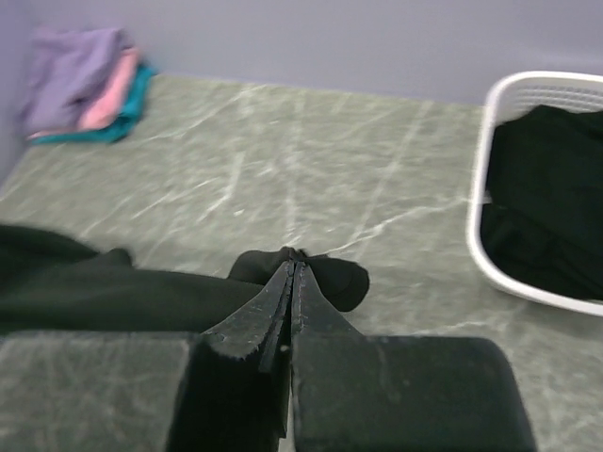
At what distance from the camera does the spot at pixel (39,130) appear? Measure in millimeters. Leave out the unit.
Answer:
753
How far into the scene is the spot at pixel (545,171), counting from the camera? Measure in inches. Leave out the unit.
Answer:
20.9
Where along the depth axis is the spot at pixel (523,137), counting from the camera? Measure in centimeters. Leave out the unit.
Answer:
57.2
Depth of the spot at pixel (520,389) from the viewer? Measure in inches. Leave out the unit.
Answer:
18.0
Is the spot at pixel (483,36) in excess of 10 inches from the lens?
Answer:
yes
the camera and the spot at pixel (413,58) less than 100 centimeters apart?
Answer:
yes
